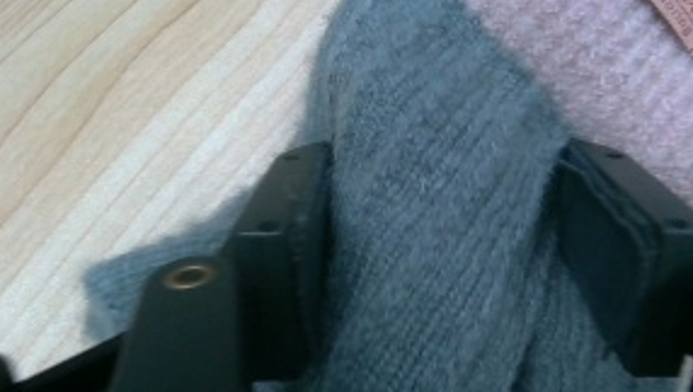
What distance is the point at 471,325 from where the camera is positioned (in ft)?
0.275

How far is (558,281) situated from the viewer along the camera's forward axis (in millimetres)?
91

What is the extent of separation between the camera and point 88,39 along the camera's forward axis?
5.74 inches

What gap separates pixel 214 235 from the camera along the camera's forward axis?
116 millimetres

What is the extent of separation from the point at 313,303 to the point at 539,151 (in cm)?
4.9

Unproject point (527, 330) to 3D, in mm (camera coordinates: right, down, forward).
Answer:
(31, 23, 87)

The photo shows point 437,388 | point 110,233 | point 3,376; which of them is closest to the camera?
point 3,376

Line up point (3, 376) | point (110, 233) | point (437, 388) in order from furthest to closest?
point (110, 233) > point (437, 388) > point (3, 376)

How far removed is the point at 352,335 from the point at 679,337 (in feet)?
0.162

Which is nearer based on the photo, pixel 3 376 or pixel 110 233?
pixel 3 376

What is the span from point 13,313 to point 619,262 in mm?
120

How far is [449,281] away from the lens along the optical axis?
0.086 metres

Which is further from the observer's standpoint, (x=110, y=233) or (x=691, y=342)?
(x=110, y=233)

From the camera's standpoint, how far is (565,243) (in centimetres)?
9.1

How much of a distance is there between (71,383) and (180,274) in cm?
1.7

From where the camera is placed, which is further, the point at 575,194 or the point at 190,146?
the point at 190,146

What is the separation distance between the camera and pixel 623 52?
10.1 cm

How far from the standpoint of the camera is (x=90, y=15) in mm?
149

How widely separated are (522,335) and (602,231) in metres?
0.022

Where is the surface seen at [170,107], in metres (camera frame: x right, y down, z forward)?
(-0.042, -0.022, 0.135)

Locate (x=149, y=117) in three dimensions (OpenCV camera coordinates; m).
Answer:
(-0.047, -0.019, 0.135)

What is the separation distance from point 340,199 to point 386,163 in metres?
0.011

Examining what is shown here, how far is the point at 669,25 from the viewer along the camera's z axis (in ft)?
0.332
